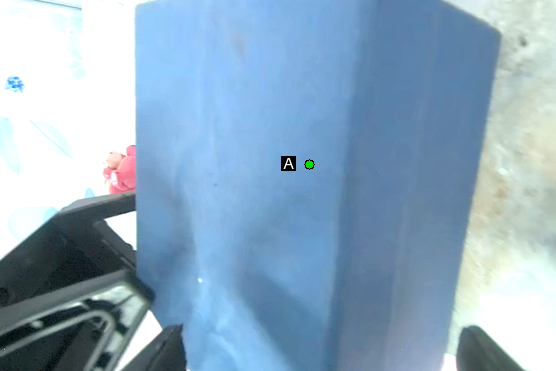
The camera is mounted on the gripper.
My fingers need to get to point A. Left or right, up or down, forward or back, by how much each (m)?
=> Left by 0.002 metres, up by 0.051 metres, forward by 0.005 metres
